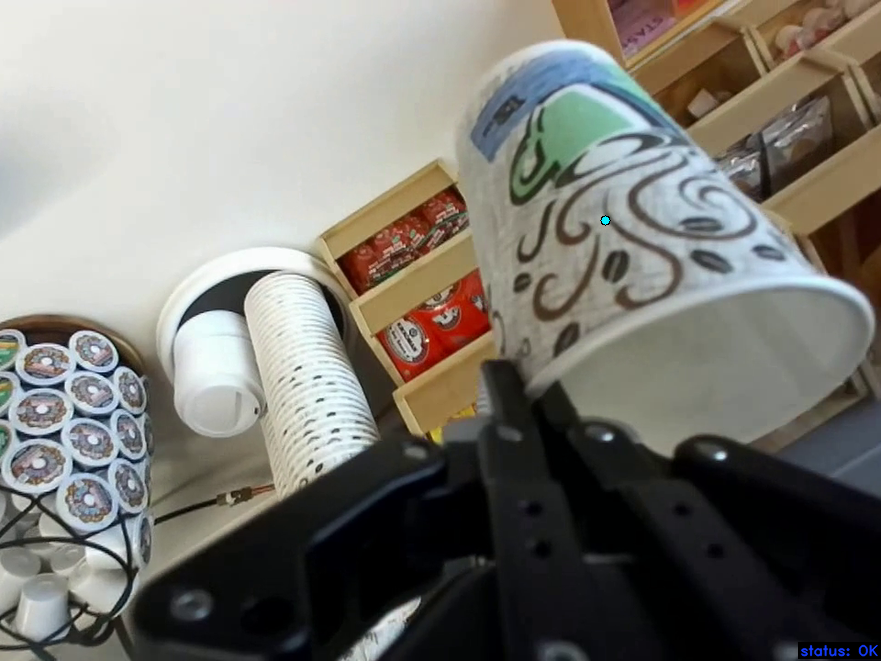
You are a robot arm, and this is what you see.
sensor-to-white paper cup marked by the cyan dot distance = 146 millimetres
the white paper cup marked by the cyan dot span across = 65 millimetres
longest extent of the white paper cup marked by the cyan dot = 126 millimetres
